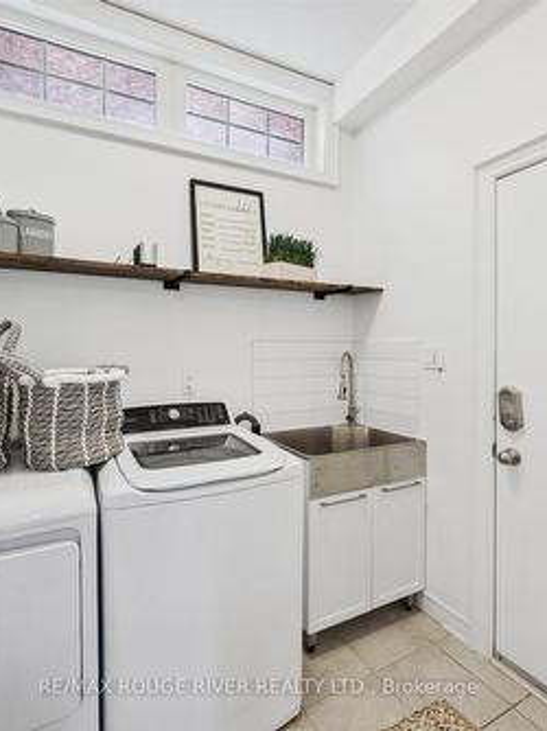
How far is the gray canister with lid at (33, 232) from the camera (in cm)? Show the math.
Endpoints: (9, 218), (54, 218)
Actual size ≈ 17.3 cm
Size in the image = 54 − 9 = 45 px
Focal length ≈ 390 px
Distance from the camera = focal length × actual size ÷ size in the image = 390 × 17.3 ÷ 45 = 149.9 cm
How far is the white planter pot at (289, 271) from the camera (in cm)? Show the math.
Endpoints: (262, 268), (316, 274)
Actual size ≈ 28.6 cm
Size in the image = √((316 − 262)² + (274 − 268)²) = 54 px
Distance from the camera = focal length × actual size ÷ size in the image = 390 × 28.6 ÷ 54 = 206.6 cm
